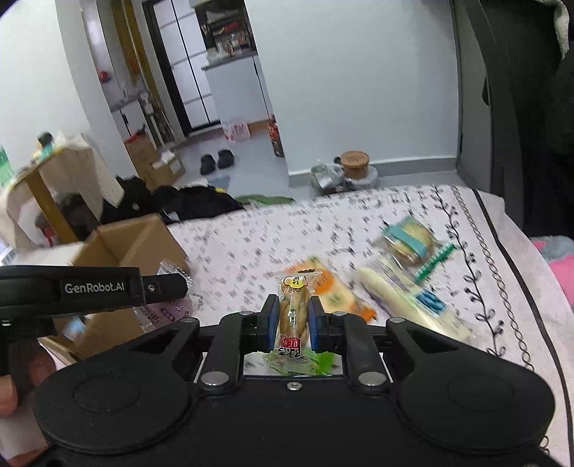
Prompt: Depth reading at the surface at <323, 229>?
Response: 337 millimeters

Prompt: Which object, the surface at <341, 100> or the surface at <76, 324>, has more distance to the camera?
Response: the surface at <341, 100>

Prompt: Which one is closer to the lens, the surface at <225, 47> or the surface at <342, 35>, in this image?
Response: the surface at <342, 35>

